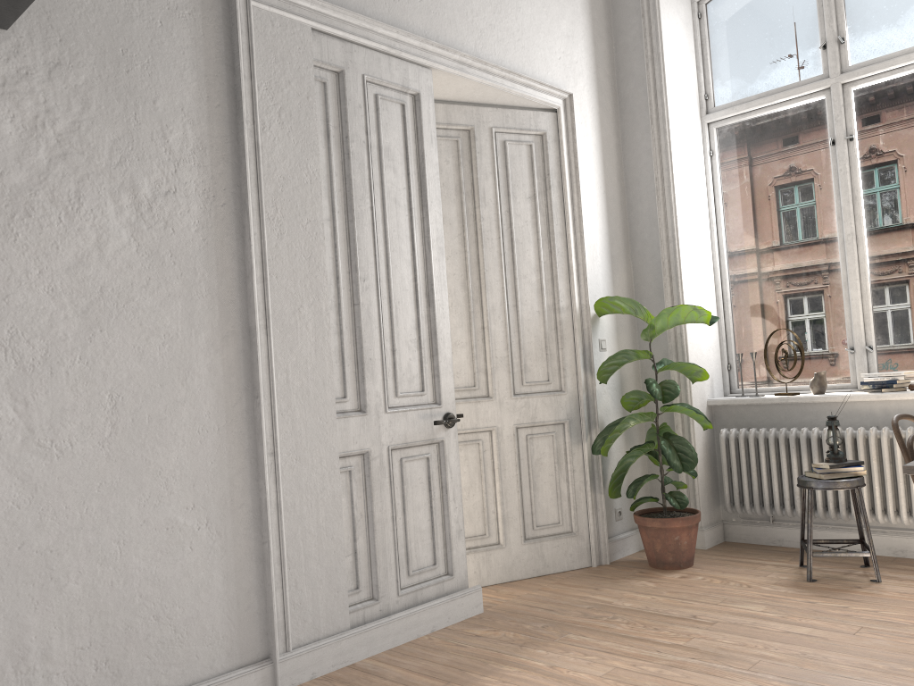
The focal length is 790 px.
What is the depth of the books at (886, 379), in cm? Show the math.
Edges: (860, 381), (906, 379)
Physical span ≈ 27.0 cm
Span in the image = √((906 − 860)² + (381 − 379)²) = 46 px
Depth = focal length × physical span / span in the image = 790 × 27.0 / 46 = 463.7 cm
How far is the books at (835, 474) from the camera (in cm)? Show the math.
Edges: (804, 475), (866, 473)
Physical span ≈ 33.6 cm
Span in the image = √((866 − 804)² + (475 − 473)²) = 62 px
Depth = focal length × physical span / span in the image = 790 × 33.6 / 62 = 428.1 cm
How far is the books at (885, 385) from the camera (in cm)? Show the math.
Edges: (860, 385), (909, 384)
Physical span ≈ 28.5 cm
Span in the image = √((909 − 860)² + (385 − 384)²) = 49 px
Depth = focal length × physical span / span in the image = 790 × 28.5 / 49 = 459.5 cm
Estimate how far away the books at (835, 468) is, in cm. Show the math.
Edges: (811, 468), (865, 467)
Physical span ≈ 29.7 cm
Span in the image = √((865 − 811)² + (468 − 467)²) = 54 px
Depth = focal length × physical span / span in the image = 790 × 29.7 / 54 = 434.5 cm
